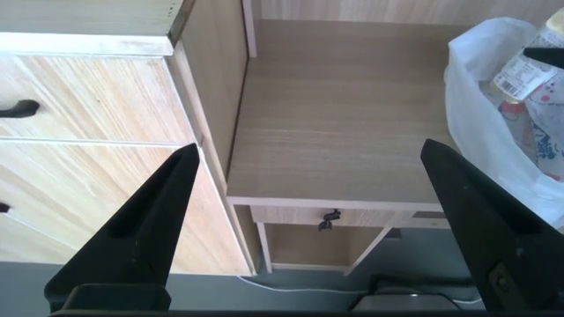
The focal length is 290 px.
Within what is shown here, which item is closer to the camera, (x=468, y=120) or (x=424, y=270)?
(x=468, y=120)

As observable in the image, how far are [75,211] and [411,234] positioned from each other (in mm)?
1084

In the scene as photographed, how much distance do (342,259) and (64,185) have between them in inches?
31.50

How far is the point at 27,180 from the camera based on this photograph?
458 millimetres

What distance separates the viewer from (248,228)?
696 mm

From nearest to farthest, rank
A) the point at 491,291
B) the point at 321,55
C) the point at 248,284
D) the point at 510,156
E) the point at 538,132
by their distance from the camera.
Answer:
the point at 491,291 → the point at 510,156 → the point at 538,132 → the point at 321,55 → the point at 248,284

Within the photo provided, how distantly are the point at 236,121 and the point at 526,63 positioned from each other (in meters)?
0.460

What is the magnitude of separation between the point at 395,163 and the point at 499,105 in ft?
0.827

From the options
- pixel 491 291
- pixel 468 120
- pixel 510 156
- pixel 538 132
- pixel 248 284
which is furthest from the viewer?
pixel 248 284

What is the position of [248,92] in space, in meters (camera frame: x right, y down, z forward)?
(-0.059, -0.139, 0.558)

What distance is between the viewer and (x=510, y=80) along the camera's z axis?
464 mm

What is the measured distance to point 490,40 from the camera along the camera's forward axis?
508 millimetres

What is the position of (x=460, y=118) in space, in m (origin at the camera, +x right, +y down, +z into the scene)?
(0.282, -0.073, 0.454)

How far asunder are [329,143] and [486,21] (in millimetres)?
324

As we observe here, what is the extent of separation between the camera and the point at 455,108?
1.534 ft

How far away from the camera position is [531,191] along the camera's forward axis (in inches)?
14.26

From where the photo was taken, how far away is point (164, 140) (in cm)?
34.8

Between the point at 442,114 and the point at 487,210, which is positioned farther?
the point at 442,114

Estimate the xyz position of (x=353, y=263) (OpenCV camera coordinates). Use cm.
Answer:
(22.8, 30.1, 90.0)

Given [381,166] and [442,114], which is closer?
[381,166]

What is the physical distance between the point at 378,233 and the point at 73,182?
0.593 meters

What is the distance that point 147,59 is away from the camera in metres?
0.249

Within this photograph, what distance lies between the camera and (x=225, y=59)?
16.73 inches
